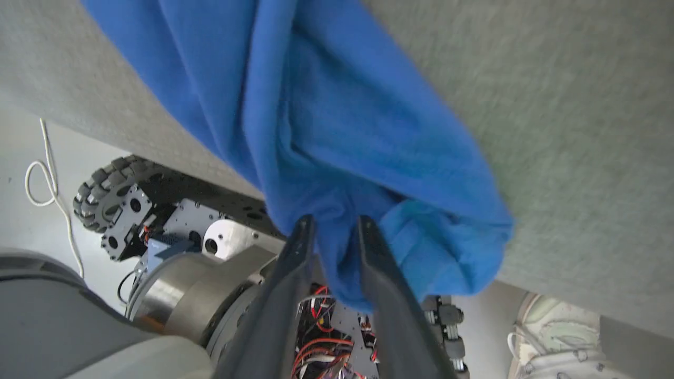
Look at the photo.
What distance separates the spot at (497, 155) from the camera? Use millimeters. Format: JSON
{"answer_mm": 82}
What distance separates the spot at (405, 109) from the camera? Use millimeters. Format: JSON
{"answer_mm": 81}
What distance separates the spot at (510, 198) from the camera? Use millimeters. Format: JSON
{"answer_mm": 89}
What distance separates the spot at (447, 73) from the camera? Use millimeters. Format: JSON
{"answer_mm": 77}
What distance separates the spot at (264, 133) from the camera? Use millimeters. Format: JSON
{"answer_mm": 91}
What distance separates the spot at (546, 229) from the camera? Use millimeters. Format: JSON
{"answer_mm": 90}
